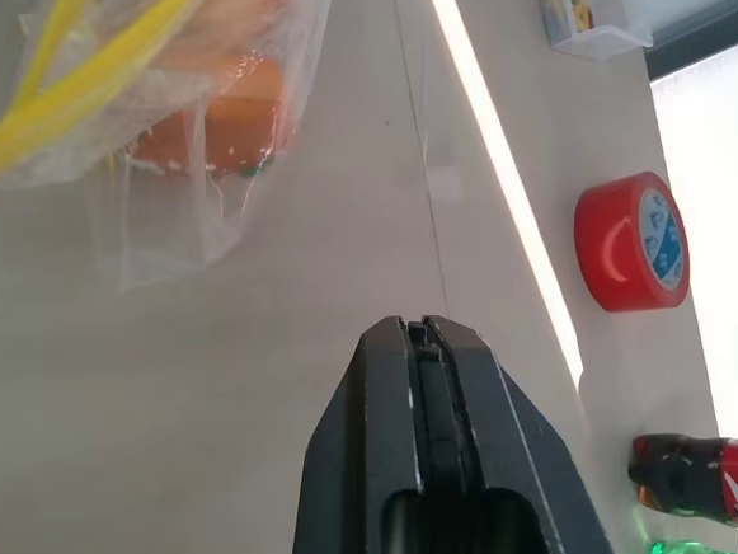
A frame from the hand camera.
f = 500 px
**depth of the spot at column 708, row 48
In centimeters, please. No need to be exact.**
73 cm.

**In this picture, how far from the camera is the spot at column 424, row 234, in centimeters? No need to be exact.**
29 cm.

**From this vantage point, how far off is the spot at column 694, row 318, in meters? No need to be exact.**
0.55 m.

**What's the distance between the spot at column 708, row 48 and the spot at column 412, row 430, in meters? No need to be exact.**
0.90 m.

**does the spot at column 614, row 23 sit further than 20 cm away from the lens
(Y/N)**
Y.

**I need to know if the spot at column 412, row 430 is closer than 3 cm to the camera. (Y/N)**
N.

